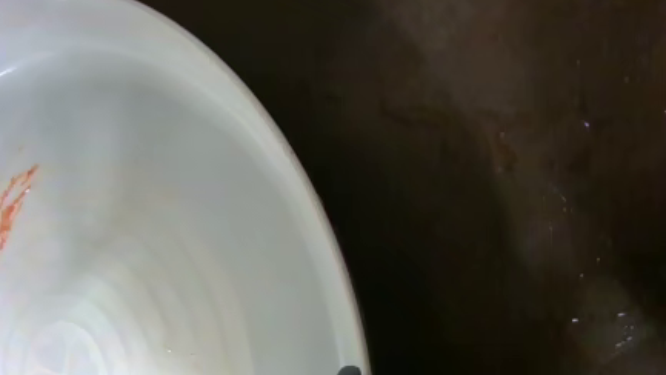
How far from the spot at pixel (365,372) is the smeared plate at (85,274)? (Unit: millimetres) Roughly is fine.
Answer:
84 mm
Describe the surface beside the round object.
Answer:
Dark brown surface with wet-looking specks
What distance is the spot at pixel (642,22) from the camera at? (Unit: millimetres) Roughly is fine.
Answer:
81 mm
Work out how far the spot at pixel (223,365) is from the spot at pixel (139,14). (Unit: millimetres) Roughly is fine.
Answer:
85 mm
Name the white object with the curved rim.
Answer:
A plate or shallow bowl
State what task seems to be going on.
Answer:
It may be dishwashing or clearing up, as the white dish has a reddish smear, but no action is clearly visible.
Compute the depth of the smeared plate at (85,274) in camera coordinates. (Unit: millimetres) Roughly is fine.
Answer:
136 mm
